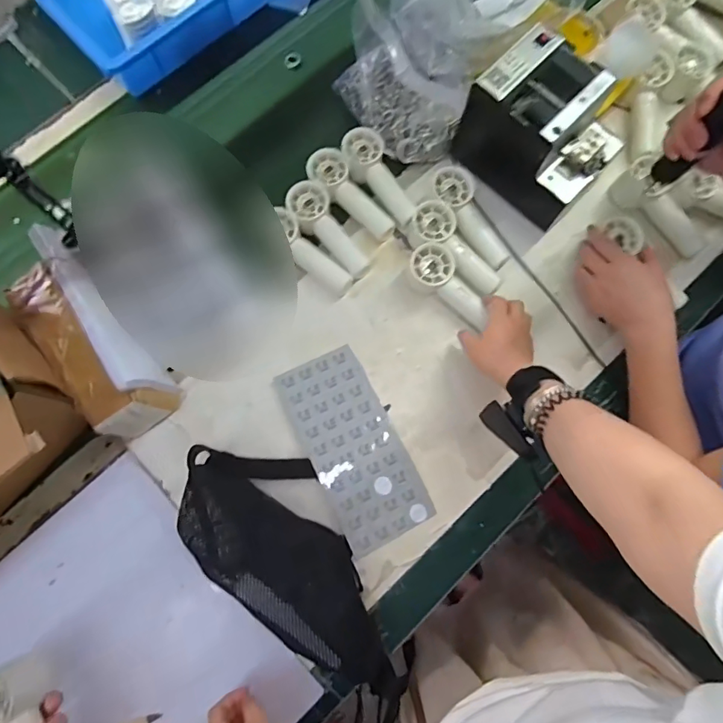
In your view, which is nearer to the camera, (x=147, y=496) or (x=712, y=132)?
(x=712, y=132)

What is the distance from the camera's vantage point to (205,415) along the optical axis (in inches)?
24.98

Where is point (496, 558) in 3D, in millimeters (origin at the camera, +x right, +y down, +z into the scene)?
(296, 433, 1054)

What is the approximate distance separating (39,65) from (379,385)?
29.29 inches

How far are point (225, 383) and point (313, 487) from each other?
0.602ft

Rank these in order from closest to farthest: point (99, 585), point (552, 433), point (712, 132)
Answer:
point (552, 433) → point (712, 132) → point (99, 585)

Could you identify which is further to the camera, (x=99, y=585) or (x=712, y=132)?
(x=99, y=585)

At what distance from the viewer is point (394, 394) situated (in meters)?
0.63

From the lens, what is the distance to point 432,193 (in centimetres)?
64.6

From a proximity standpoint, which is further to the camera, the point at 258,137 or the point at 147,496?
the point at 258,137

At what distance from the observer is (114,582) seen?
577 millimetres

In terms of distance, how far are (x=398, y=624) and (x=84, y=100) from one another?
0.90 m

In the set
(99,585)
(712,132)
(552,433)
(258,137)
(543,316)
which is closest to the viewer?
(552,433)

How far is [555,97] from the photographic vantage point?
0.58 metres

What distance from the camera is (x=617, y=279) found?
1.921 feet

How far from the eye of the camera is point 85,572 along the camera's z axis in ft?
1.90

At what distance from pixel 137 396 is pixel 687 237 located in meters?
0.74

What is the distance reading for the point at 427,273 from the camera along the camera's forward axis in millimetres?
622

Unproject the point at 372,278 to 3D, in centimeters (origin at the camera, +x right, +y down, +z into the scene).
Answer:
(1.5, -11.6, 66.6)

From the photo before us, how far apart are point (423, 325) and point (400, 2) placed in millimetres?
422

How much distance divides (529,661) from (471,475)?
0.20 meters

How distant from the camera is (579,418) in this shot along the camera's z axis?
1.348ft

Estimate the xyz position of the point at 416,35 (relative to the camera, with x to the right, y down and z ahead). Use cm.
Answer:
(7.3, -43.8, 64.5)
